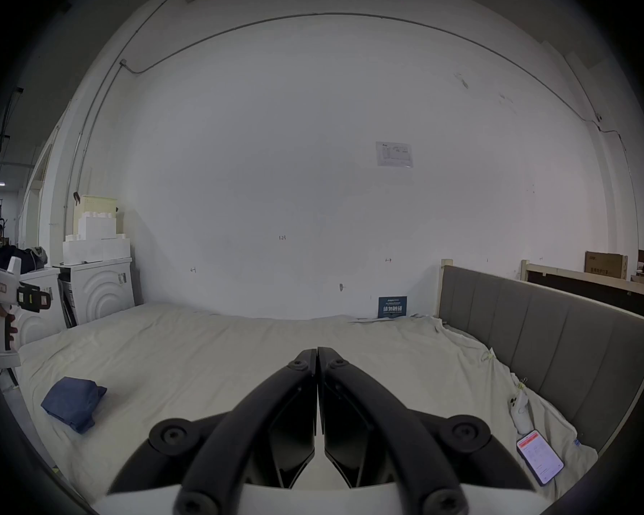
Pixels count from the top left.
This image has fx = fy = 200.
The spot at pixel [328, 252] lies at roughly 1148 mm from the camera.
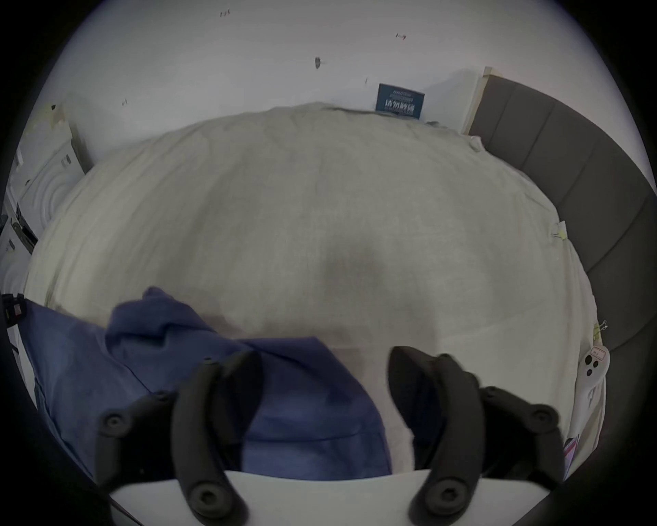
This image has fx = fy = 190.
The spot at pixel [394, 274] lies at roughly 154 mm from the camera.
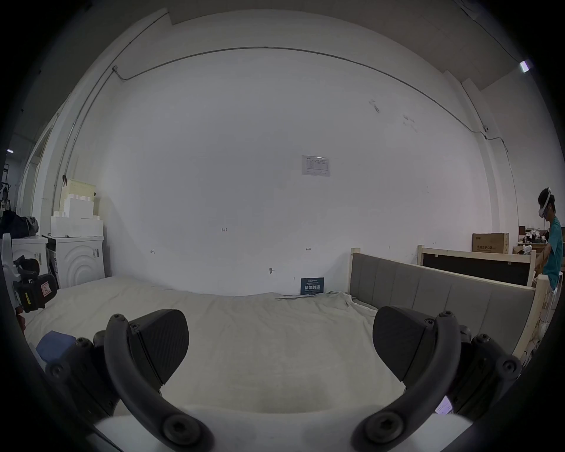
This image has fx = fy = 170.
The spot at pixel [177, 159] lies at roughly 1125 mm from the camera.
